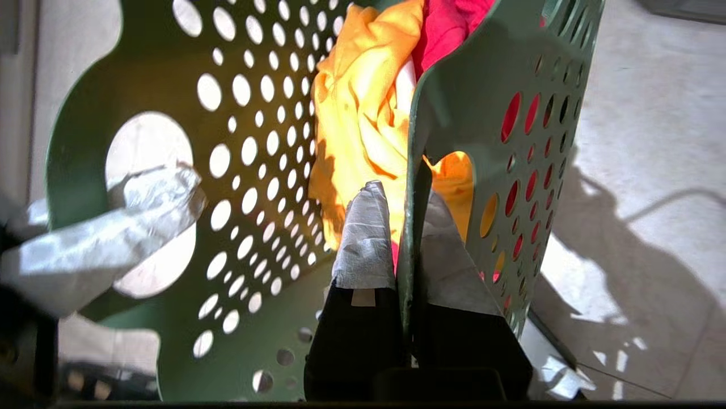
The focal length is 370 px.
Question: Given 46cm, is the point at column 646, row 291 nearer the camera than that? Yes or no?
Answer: No.

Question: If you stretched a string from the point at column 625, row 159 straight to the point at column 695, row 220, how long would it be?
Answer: 14.6cm.

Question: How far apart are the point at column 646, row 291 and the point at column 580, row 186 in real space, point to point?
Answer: 21.3cm.

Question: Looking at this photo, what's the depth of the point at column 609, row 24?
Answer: 63.9cm.

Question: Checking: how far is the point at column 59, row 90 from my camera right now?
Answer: 115.2cm.

